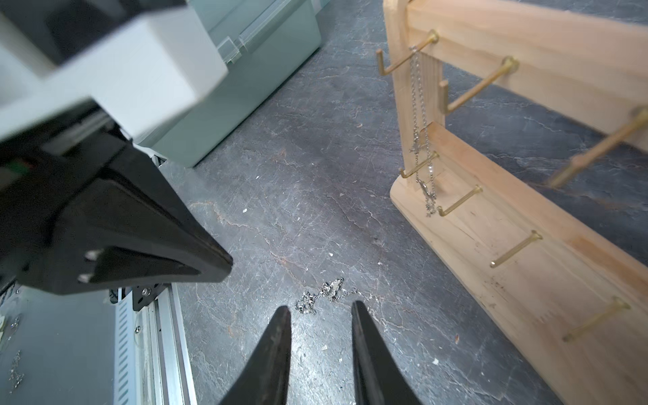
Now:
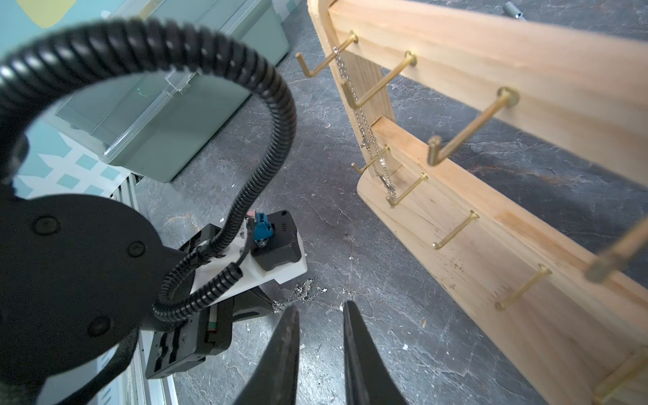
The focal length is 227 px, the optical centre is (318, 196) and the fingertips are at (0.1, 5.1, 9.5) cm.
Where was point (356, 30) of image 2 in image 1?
[439, 30]
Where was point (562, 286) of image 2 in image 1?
[639, 323]
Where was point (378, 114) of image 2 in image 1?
[430, 119]
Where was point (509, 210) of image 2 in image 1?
[582, 235]
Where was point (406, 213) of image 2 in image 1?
[444, 223]
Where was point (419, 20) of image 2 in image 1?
[530, 23]
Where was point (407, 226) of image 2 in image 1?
[444, 238]
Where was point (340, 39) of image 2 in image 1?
[413, 38]
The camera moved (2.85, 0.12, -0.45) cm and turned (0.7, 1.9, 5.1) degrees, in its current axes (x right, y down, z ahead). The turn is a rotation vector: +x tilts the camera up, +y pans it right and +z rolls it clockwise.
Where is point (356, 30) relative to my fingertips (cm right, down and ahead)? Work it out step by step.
Same point in image 1: (439, 30)
Lens distortion: small
Corrected for the turn = (439, 30) rotated by (-0.7, -1.9, -5.1) degrees = (414, 27)
Parallax in x = 414 − 356 = 58 px
Pixels from centre = 414 − 318 = 96 px
Depth = (focal length × move right − pixels from centre × move ahead) / parallax = (227 × 2.85 − 96 × (-0.45)) / 58 = (646.95 − (-43.2)) / 58 = 690.15 / 58 = 11.9 cm
Right of the camera ≈ 2.0 cm
Down from the camera ≈ -8.1 cm
From the fingertips = (right, down, depth) − fingertips = (2.0, -8.1, 11.9) − (0.1, 5.1, 9.5) = (1.9, -13.2, 2.4) cm
Between the fingers? no
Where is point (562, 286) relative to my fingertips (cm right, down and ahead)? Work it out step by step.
Same point in image 1: (639, 323)
Lens distortion: small
Corrected for the turn = (639, 323) rotated by (-0.7, -1.9, -5.1) degrees = (629, 293)
Parallax in x = 629 − 562 = 67 px
Pixels from centre = 629 − 318 = 311 px
Depth = (focal length × move right − pixels from centre × move ahead) / parallax = (227 × 2.85 − 311 × (-0.45)) / 67 = (646.95 − (-139.95)) / 67 = 786.9 / 67 = 11.7 cm
Right of the camera ≈ 12.6 cm
Down from the camera ≈ 4.4 cm
From the fingertips = (right, down, depth) − fingertips = (12.6, 4.4, 11.7) − (0.1, 5.1, 9.5) = (12.5, -0.7, 2.2) cm
Between the fingers? no
